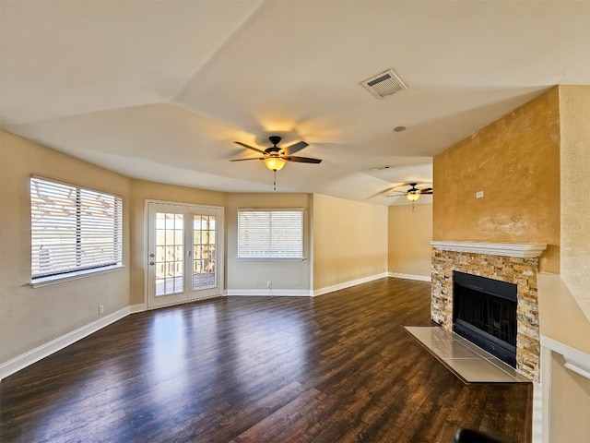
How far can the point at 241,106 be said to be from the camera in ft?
8.09

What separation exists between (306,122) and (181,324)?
3740mm

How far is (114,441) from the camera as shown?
187 centimetres

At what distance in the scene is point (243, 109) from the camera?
99.0 inches

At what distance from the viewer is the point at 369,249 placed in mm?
8359

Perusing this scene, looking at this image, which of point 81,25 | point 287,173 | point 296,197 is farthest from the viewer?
point 296,197

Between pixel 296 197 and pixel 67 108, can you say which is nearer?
pixel 67 108

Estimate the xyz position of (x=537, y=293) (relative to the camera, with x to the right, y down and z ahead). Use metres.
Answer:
(2.28, 0.67, 2.42)

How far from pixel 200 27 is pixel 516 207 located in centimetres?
325

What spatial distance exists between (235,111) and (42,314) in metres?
3.40

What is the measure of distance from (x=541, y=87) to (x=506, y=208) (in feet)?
3.89

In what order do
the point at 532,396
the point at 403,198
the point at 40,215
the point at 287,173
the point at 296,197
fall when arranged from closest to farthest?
the point at 532,396, the point at 40,215, the point at 287,173, the point at 296,197, the point at 403,198

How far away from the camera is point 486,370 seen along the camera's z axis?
281 centimetres

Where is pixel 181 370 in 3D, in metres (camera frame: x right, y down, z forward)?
(-1.25, 1.64, 2.84)

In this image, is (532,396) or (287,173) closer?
(532,396)

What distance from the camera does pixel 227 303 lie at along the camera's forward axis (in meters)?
5.62

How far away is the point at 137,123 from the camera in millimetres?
2807

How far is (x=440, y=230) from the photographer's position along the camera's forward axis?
4.08 m

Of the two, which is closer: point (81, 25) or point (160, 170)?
point (81, 25)

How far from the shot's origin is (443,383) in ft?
8.59

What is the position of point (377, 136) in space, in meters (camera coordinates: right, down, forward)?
(1.03, -1.06, 3.22)

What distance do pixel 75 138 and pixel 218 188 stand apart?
3.00m

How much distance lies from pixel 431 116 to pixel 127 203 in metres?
5.15
